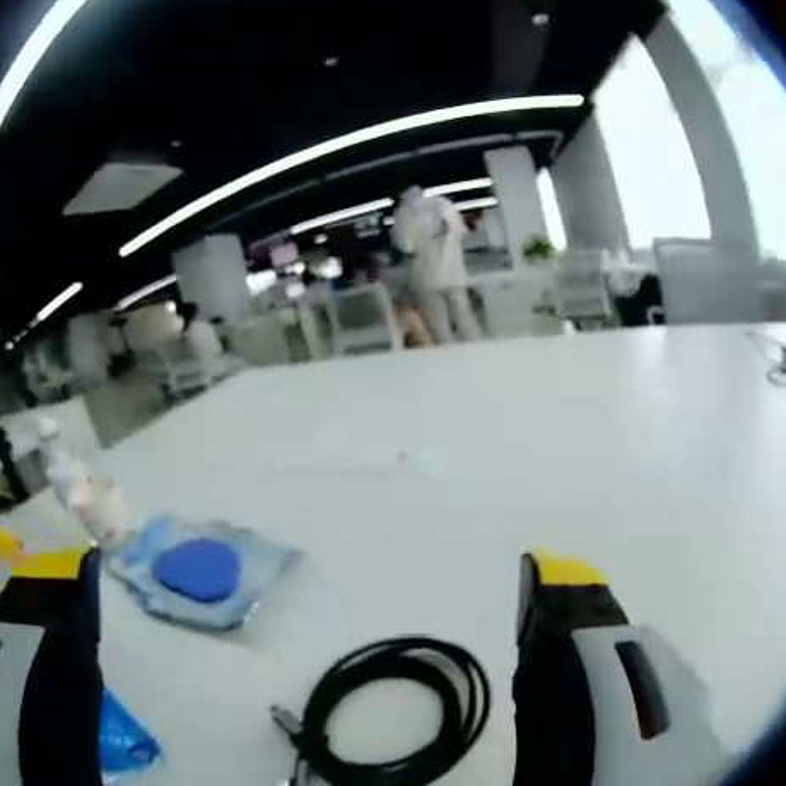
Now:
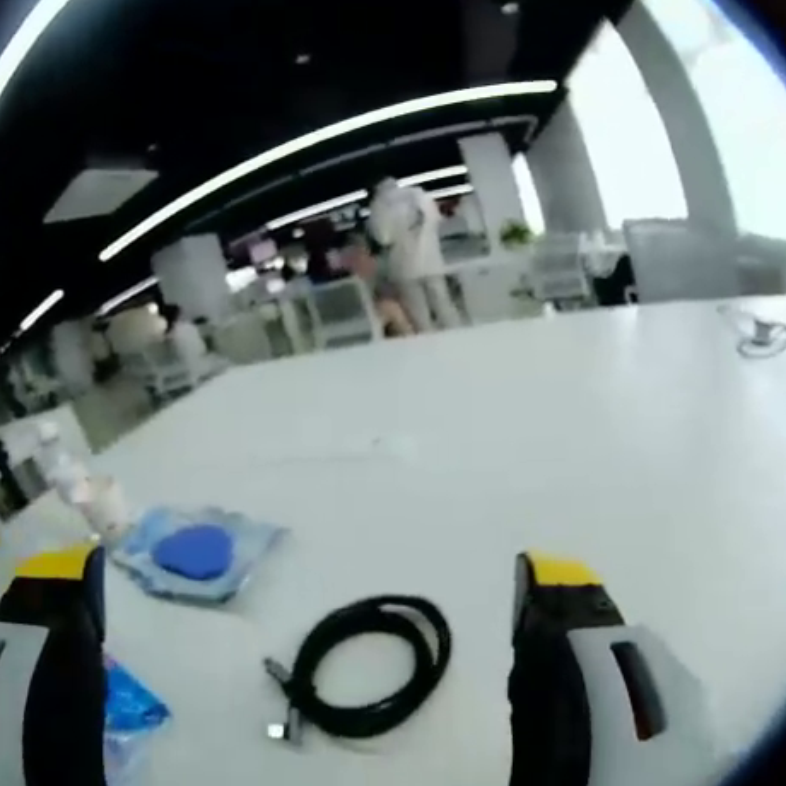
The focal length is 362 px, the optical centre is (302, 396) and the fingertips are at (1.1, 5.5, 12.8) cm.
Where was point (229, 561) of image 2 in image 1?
[237, 584]
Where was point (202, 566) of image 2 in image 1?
[206, 587]
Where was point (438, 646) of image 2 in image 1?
[470, 700]
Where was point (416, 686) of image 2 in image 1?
[442, 746]
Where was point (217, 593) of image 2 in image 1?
[222, 620]
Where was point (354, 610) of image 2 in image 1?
[375, 653]
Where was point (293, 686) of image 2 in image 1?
[302, 737]
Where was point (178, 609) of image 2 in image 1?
[178, 633]
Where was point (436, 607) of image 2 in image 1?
[471, 655]
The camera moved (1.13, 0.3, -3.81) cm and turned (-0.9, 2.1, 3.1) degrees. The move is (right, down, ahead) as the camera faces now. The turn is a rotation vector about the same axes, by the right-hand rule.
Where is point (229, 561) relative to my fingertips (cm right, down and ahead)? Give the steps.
Match in image 1: (237, 584)
Lens distortion: too large to triangulate
Depth by eye ≈ 32.4 cm
Right of the camera ≈ -7.2 cm
Down from the camera ≈ 16.2 cm
Offset = (right, down, depth) − fingertips = (-7.2, 16.2, 32.4) − (1.1, 5.5, 12.8) = (-8.3, 10.7, 19.6) cm
Would closing now pinch that exact spot? no
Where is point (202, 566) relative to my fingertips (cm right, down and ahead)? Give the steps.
Match in image 1: (206, 587)
Lens distortion: too large to triangulate
Depth by eye ≈ 32.1 cm
Right of the camera ≈ -9.9 cm
Down from the camera ≈ 16.8 cm
Offset = (right, down, depth) − fingertips = (-9.9, 16.8, 32.1) − (1.1, 5.5, 12.8) = (-11.0, 11.3, 19.3) cm
Would closing now pinch that exact spot? no
